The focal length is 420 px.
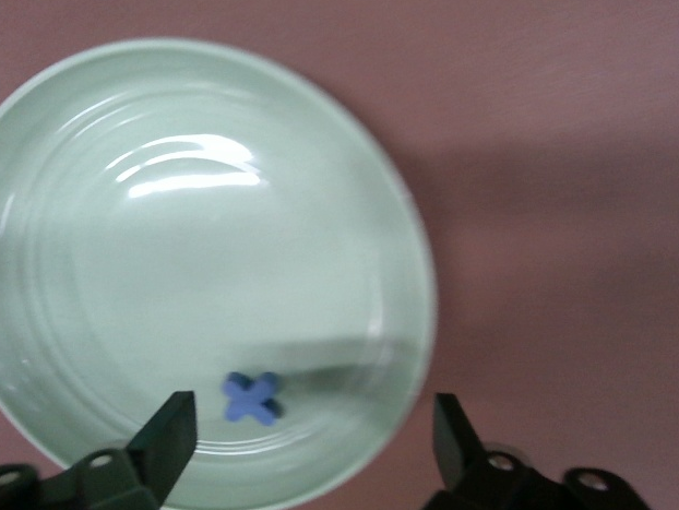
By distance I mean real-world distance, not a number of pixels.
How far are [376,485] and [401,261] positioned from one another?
0.402 feet

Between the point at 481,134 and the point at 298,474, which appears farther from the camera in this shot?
the point at 298,474

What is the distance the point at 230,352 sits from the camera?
19.3 cm

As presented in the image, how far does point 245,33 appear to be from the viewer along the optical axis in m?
0.168

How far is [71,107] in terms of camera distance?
16.6 cm

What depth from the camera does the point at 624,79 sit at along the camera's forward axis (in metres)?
0.160

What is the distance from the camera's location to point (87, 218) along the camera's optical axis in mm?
186

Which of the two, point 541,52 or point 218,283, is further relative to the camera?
point 218,283

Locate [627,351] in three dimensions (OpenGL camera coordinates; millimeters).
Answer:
(127, -42, -184)

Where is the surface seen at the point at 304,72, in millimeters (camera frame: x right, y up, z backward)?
(-14, 73, -169)

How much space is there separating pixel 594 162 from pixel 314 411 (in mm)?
159

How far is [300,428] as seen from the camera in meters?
0.196

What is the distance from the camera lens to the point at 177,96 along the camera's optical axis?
0.168m

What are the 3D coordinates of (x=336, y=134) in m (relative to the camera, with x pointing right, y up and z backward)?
(-0.001, 0.043, -0.153)

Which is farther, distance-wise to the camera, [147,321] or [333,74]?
[147,321]

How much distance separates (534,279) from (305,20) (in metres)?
0.141

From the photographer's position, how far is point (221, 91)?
163 mm

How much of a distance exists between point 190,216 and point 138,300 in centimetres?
4.8

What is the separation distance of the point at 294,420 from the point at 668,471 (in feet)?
0.578

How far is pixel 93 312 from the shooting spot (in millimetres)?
196

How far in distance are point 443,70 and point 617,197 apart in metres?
0.087
